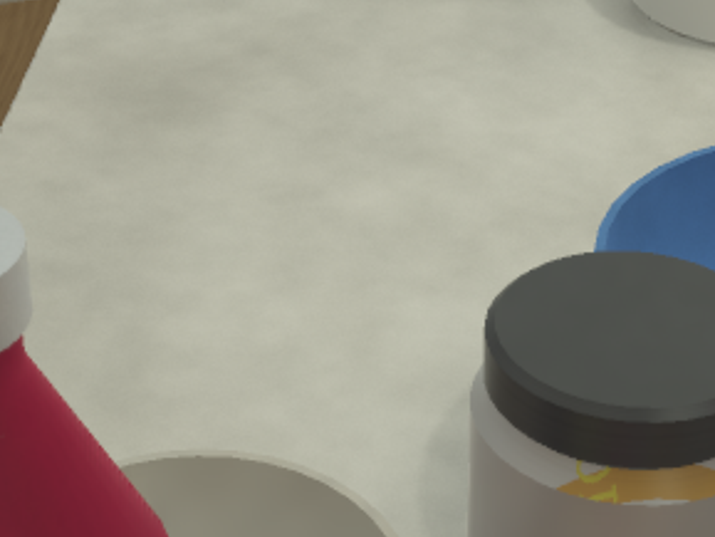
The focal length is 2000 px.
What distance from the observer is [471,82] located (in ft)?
2.695

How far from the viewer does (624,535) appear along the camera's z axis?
1.306 feet

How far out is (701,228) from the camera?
2.139 ft

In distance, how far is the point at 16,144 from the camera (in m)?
0.781

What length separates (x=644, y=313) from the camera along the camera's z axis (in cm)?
41.3

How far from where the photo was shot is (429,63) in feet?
2.744
